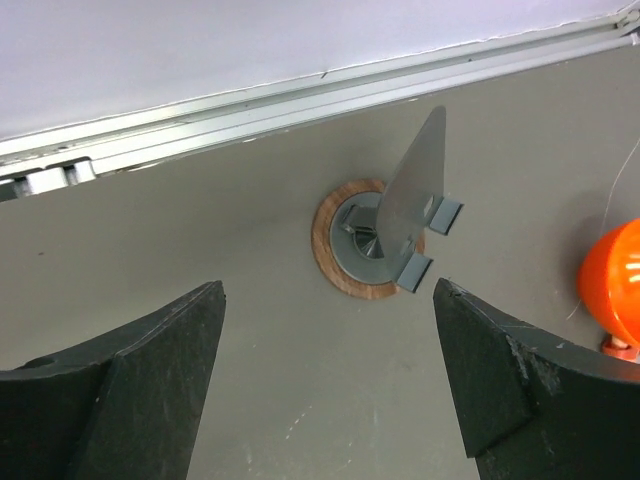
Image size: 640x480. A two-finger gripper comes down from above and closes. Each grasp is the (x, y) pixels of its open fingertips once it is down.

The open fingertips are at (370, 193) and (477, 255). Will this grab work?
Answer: No

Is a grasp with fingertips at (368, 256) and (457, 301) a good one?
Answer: No

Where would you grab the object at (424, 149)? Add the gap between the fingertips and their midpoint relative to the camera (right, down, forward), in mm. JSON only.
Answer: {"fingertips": [[359, 158], [465, 232]], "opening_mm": 70, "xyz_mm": [46, -22, 201]}

